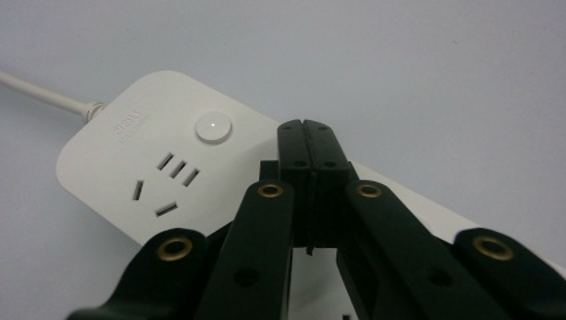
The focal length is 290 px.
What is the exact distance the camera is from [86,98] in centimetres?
16.8

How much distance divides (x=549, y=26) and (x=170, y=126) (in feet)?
0.854

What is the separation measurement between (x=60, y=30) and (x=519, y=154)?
0.293m

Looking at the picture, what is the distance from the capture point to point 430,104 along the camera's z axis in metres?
0.168

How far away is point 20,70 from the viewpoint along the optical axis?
17.8 cm

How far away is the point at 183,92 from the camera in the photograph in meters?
0.126

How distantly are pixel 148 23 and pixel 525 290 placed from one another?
232 mm

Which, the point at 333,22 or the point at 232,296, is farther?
the point at 333,22

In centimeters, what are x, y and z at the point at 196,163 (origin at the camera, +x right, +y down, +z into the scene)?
(-3.3, 0.1, 11.0)

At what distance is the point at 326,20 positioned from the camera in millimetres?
202

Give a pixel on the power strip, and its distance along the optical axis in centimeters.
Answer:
(134, 174), 10.8 centimeters

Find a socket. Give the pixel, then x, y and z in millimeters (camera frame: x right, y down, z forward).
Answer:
(166,180), at (-43, 8, 107)

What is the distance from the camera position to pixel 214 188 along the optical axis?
0.347 ft

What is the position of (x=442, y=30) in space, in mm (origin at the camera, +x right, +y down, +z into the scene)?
(111, -91, 200)

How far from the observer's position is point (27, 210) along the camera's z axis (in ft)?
0.444

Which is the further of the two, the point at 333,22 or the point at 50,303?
the point at 333,22

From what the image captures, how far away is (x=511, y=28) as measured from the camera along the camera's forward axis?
0.201 m

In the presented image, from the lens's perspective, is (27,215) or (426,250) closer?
(426,250)

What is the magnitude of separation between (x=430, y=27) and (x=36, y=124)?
0.253 m
